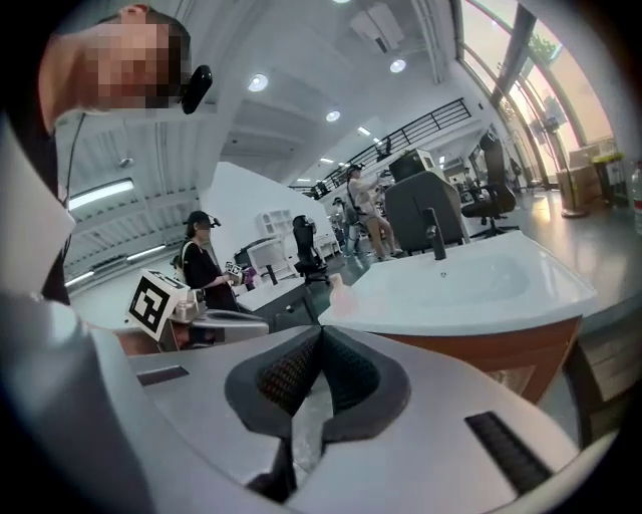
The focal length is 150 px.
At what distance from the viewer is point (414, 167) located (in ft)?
4.318

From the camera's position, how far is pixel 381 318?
0.310 metres

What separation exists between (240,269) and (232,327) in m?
1.130

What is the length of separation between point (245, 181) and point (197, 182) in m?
1.425

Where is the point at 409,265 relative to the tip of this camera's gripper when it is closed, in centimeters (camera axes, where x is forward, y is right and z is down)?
(41.9, 33.6, -0.4)

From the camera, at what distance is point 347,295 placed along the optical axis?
1.315 feet

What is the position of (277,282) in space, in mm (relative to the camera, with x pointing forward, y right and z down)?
(1272, -390, 260)

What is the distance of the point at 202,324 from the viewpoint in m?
0.146

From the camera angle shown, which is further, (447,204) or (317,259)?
(317,259)

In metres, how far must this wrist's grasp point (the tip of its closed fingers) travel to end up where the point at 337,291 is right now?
0.310

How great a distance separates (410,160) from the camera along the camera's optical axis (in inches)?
51.97

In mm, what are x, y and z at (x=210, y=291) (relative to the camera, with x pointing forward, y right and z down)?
(912, -792, 276)

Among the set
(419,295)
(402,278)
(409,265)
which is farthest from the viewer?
(409,265)

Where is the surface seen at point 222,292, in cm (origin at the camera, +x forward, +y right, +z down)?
(96.7, -72.7, 29.1)

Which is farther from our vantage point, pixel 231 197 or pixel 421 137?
pixel 421 137

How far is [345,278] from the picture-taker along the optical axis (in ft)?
7.949

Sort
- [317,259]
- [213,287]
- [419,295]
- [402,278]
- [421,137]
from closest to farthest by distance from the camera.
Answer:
1. [419,295]
2. [402,278]
3. [213,287]
4. [317,259]
5. [421,137]

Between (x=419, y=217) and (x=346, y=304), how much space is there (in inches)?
27.35

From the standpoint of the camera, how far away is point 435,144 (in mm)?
3595

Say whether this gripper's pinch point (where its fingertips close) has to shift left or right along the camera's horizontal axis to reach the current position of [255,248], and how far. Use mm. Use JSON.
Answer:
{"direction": "left", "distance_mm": 759}

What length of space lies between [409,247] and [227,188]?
3.840 m

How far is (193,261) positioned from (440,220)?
1.570 metres

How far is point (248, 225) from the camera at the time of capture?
3326mm

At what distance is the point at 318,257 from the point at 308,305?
1.401m

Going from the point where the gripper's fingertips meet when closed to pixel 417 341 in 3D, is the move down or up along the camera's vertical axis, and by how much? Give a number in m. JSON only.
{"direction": "down", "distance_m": 0.134}

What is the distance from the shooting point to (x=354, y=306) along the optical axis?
40.6 centimetres

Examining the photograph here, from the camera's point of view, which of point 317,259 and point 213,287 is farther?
point 317,259
